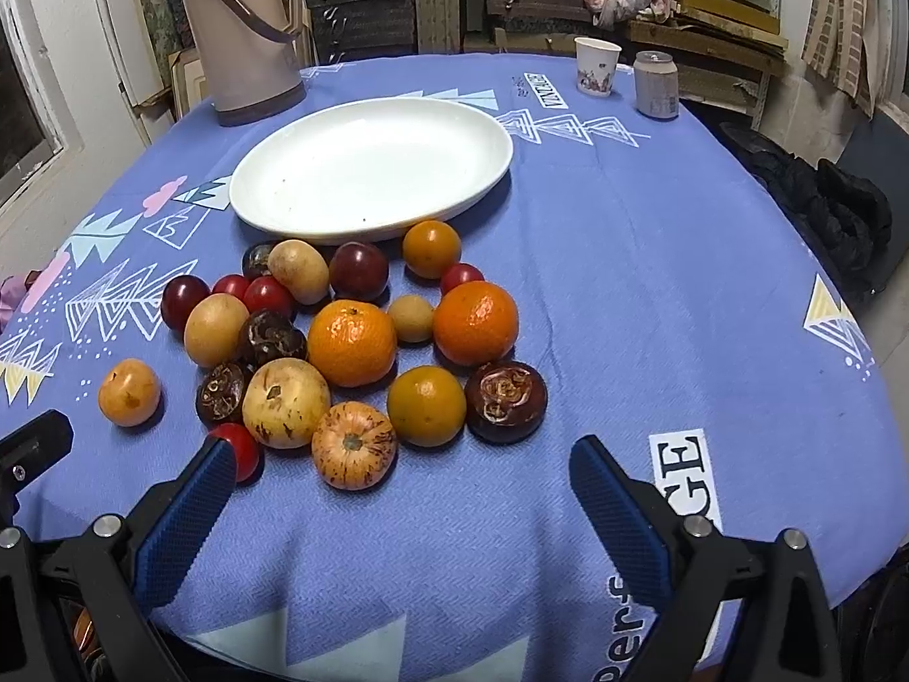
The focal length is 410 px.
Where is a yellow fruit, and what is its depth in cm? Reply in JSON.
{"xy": [424, 400], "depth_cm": 17.7}
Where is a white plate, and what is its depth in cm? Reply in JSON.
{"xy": [373, 168], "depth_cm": 36.3}
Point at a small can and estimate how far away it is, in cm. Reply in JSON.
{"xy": [655, 67], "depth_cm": 37.0}
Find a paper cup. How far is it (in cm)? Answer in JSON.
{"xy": [596, 58], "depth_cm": 43.5}
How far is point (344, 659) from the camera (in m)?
0.13
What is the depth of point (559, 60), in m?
0.62
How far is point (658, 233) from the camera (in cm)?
27.4
